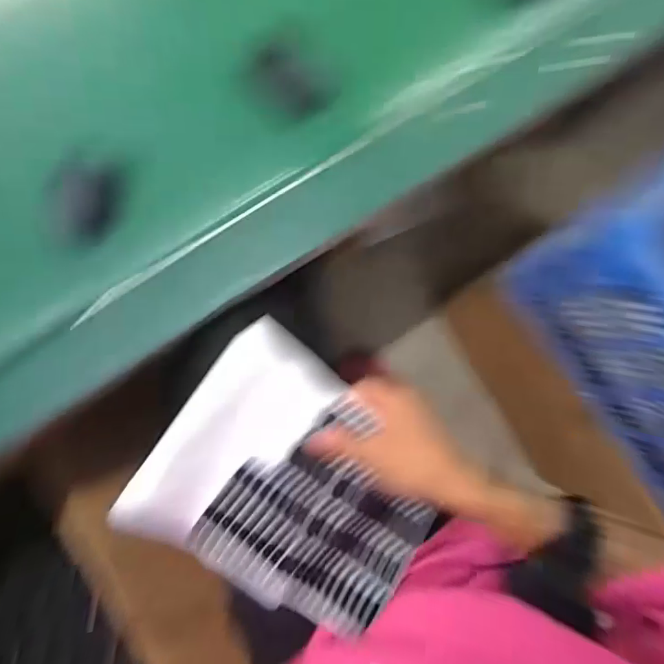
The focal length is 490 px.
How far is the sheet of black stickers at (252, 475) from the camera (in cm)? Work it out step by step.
Endpoints: (175, 417), (401, 579)
Real span ≈ 23.9 cm
Span in pixels = √((401 - 175)² + (579 - 417)²) = 278 px
Depth = focal length · real span / span in pixels = 490 · 23.9 / 278 = 42.1 cm
